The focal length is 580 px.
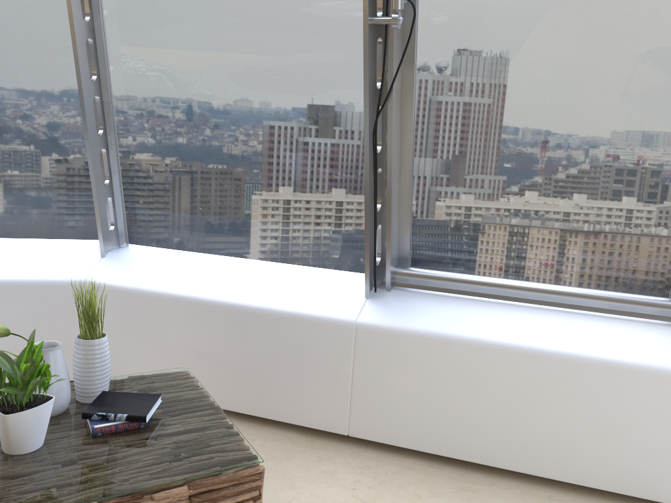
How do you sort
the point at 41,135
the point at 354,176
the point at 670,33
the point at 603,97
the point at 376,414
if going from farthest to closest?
the point at 41,135 → the point at 354,176 → the point at 376,414 → the point at 603,97 → the point at 670,33

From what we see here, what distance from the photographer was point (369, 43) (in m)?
2.39

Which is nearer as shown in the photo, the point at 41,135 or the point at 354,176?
the point at 354,176

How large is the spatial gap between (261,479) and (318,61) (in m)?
1.90

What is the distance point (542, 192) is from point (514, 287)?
0.47 m

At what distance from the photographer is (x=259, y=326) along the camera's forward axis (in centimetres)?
288

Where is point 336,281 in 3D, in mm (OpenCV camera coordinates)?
(5, 158, 3082)

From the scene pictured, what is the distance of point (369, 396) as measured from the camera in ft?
9.04

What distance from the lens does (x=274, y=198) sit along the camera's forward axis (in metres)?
3.20

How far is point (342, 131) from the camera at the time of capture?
2.91 metres

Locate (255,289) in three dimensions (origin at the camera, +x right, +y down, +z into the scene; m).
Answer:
(-0.41, 0.20, 3.02)

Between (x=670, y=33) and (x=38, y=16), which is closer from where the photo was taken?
(x=670, y=33)

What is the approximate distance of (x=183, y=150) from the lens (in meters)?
3.26

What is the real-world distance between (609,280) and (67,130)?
9.88ft

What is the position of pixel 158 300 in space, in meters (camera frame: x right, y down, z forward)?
(-0.93, 0.26, 3.05)

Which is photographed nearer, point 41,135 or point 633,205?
point 633,205

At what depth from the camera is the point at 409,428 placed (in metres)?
2.72

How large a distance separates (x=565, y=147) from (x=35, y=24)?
2.74 m

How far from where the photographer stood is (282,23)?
2.78m

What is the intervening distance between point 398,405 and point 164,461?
1.22 metres

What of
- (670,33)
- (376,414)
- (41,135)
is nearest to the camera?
(670,33)

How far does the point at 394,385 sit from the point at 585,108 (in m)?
1.50

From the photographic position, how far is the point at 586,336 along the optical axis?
2551mm
